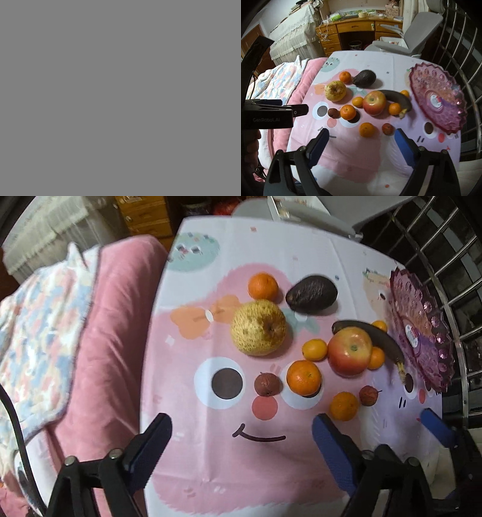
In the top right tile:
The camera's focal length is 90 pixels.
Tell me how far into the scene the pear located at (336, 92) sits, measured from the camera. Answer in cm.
That's 26.5 cm.

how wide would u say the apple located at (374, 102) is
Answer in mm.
Looks like 67 mm.

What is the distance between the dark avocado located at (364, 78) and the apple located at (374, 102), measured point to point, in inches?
Estimated: 3.7 in.

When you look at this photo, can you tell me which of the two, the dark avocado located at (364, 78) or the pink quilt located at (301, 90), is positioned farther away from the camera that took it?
It's the pink quilt.

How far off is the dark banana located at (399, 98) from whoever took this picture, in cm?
23.7 cm or so.

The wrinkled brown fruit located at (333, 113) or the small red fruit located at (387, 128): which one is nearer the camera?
The small red fruit, it seems.

